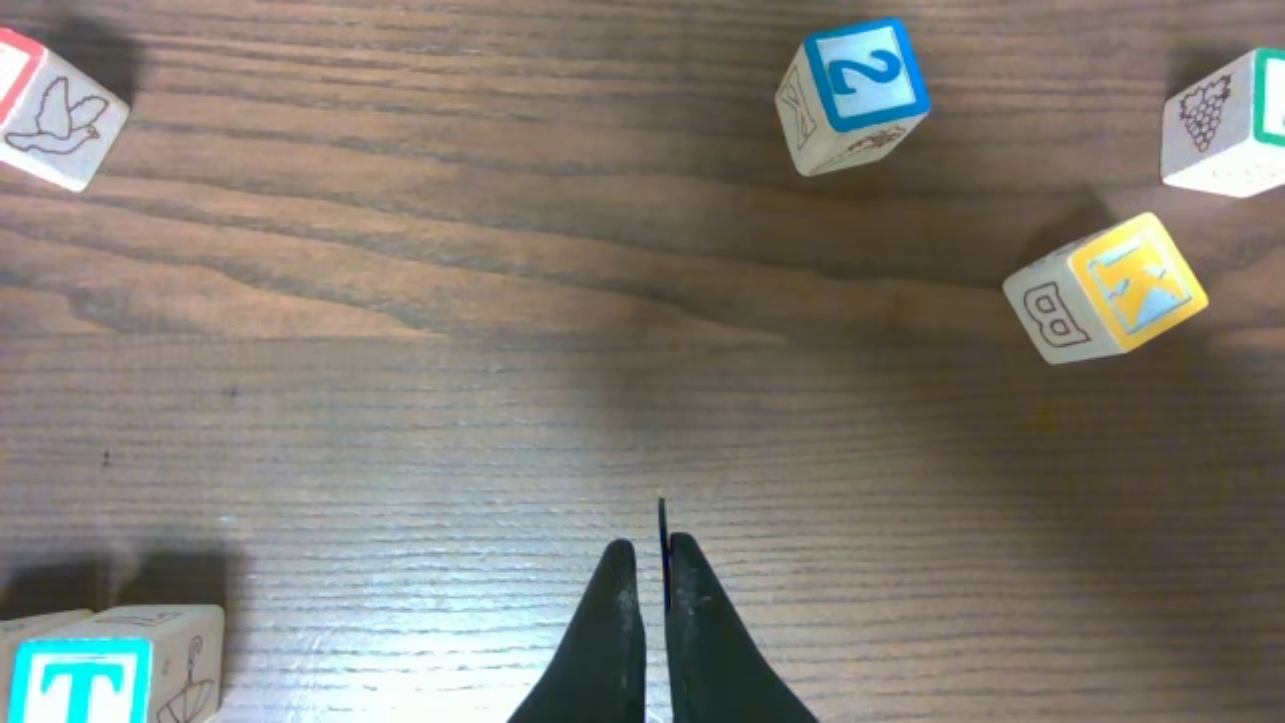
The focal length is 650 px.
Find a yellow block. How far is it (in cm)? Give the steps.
Position in the image: (1131, 270)
Edges: (1109, 231), (1165, 328)
Span in the image = √((1165 - 1109)² + (328 - 231)²) = 112 px
Physical span ≈ 3.0 cm
Depth = focal length · physical span / span in the image = 650 · 3.0 / 112 = 17.4 cm
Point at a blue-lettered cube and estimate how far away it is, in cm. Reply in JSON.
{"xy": [127, 665], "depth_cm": 14.8}
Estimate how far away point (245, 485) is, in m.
0.184
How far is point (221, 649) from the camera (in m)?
0.176
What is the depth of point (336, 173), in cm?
19.6
